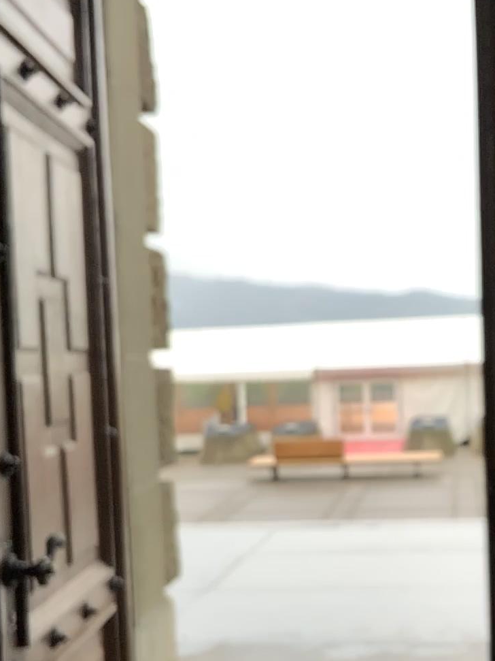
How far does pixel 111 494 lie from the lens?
3929mm

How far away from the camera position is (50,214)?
3.40 metres

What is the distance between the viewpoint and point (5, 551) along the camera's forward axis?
274cm

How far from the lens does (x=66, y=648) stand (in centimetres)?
329

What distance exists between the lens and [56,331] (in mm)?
3386

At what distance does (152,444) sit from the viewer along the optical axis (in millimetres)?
4772

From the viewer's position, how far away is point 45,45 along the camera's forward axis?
347cm

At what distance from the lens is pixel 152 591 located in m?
4.69
